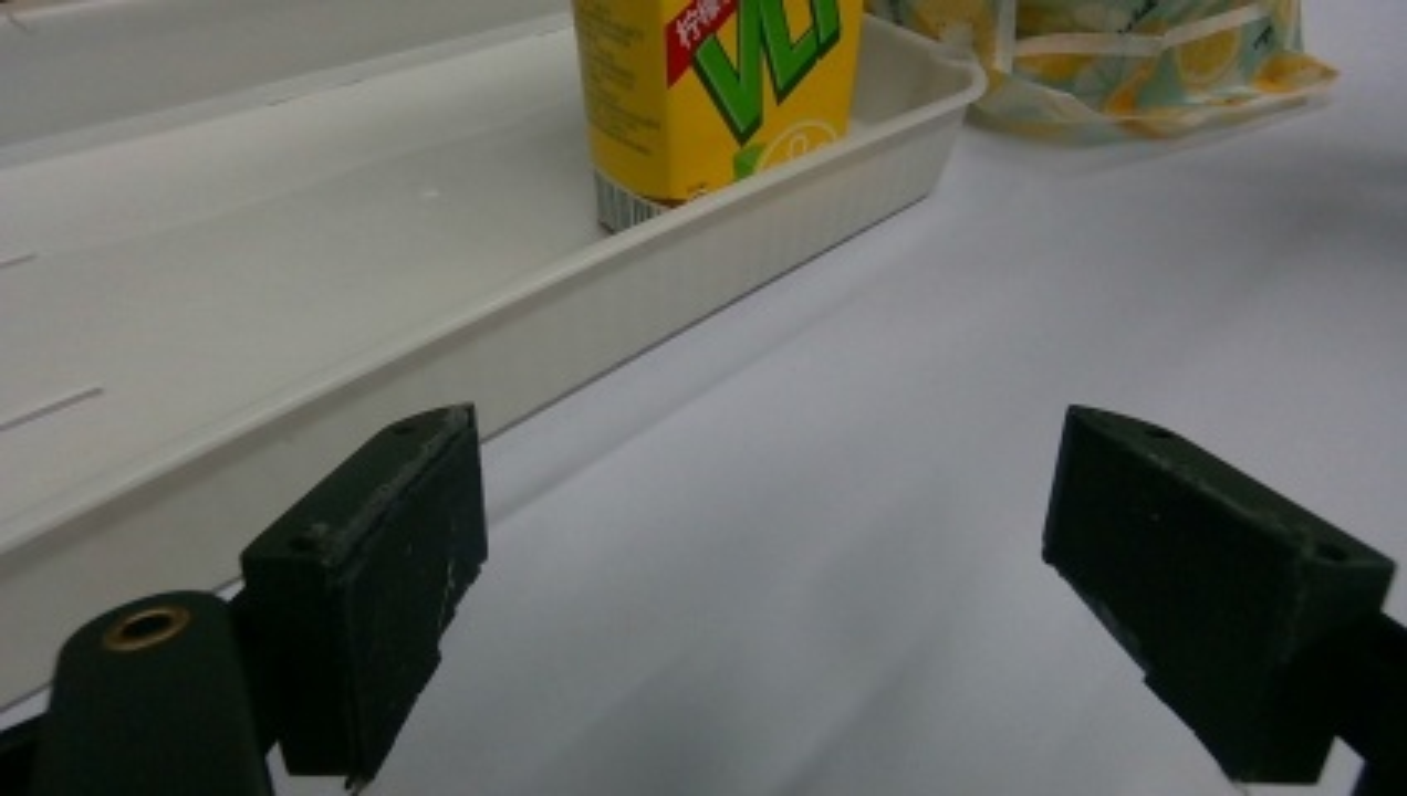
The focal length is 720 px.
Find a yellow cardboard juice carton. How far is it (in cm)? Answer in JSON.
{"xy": [715, 74], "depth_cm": 17.7}
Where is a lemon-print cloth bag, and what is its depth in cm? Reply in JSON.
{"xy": [1106, 67], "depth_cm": 29.1}
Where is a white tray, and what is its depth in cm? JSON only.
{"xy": [306, 266], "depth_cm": 20.8}
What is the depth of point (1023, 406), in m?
0.189
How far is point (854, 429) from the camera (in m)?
0.180
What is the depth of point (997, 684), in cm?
13.8
